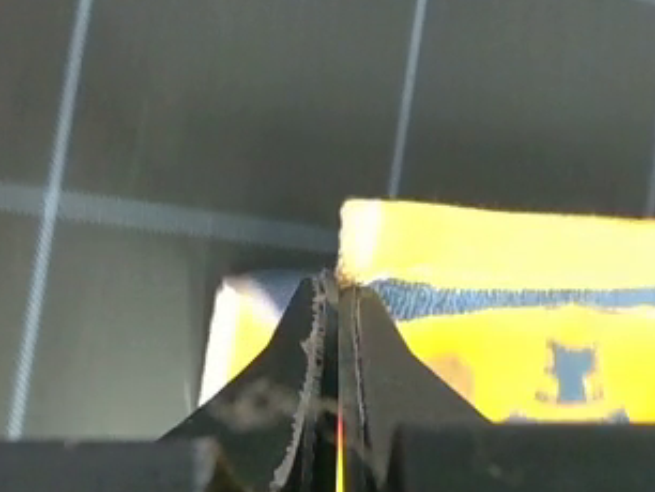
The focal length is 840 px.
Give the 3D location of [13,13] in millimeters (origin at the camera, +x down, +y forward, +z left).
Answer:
(-65, 235, 88)

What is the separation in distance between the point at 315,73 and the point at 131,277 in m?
0.084

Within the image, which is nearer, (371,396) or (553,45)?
(371,396)

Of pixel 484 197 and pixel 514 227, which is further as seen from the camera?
pixel 484 197

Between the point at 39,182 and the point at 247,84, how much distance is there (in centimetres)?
6.7

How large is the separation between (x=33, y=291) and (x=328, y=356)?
0.159 meters

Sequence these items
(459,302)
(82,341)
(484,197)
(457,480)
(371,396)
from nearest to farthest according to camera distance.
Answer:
(457,480) < (371,396) < (459,302) < (82,341) < (484,197)

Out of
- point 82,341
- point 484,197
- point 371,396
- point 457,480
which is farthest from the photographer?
point 484,197

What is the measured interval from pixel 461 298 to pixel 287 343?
6.6 centimetres

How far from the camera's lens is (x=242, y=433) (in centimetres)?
8.2

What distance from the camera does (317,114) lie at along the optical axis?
26.5 centimetres

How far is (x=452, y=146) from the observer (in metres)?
0.281

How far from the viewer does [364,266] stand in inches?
6.46

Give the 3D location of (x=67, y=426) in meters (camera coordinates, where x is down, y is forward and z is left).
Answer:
(0.052, 0.248, 0.075)

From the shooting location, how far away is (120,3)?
0.244 meters

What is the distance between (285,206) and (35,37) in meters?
0.088

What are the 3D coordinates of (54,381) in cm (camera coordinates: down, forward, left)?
(3.9, 24.6, 7.8)

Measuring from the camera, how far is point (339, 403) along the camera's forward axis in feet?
0.302

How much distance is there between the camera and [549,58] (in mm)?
290

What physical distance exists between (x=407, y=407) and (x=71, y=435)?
18.4 cm

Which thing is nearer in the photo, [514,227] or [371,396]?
[371,396]

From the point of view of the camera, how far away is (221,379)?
0.856 feet

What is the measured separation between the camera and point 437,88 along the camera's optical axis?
27.7 cm
